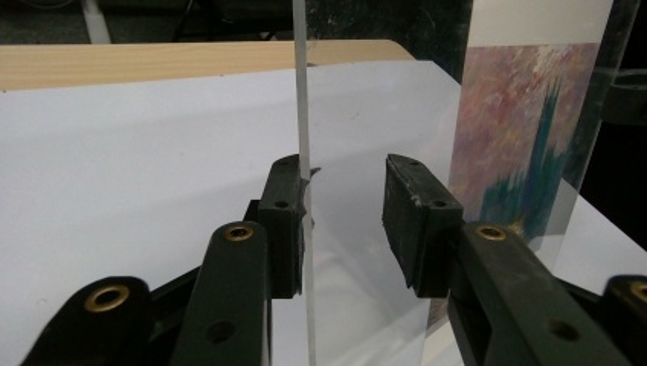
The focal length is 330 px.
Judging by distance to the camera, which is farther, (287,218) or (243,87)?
(243,87)

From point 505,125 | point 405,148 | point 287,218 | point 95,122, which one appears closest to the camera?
point 287,218

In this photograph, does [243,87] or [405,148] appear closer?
[405,148]

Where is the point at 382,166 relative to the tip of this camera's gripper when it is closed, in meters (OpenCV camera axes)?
(0.011, -0.013, 0.002)

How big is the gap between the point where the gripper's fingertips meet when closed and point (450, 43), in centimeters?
6.6

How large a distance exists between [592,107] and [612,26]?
46 millimetres

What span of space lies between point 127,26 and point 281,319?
5.364ft

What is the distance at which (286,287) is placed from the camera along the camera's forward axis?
0.273ft

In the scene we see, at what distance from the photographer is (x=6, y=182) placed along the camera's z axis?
0.799 feet

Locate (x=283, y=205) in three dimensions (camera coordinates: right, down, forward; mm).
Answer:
(-10, 5, 82)

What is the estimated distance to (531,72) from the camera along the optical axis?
163 mm

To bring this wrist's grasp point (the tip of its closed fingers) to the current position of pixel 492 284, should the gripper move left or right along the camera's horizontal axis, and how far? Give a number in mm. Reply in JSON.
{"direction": "right", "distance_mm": 21}

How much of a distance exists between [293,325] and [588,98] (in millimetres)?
247

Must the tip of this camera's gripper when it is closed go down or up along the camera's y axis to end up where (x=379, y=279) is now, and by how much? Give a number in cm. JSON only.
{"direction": "down", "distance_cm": 3.5}

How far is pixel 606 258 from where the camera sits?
0.408m

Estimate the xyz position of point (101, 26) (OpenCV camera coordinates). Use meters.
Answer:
(-0.899, -0.634, 1.328)

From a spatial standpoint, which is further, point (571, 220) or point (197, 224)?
point (571, 220)

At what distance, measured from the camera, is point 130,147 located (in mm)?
295

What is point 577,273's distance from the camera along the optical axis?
14.72 inches

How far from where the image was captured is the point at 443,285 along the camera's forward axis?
0.085m

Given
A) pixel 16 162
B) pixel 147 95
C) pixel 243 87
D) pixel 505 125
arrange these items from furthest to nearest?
1. pixel 243 87
2. pixel 147 95
3. pixel 16 162
4. pixel 505 125

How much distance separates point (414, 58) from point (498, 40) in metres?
0.055

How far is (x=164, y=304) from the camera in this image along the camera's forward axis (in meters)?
0.065

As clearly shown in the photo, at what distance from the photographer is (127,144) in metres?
0.296

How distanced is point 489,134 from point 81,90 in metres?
0.357

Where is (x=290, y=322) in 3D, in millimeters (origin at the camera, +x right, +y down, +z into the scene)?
(-24, 103, 244)

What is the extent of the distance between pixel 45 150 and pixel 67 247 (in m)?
0.095
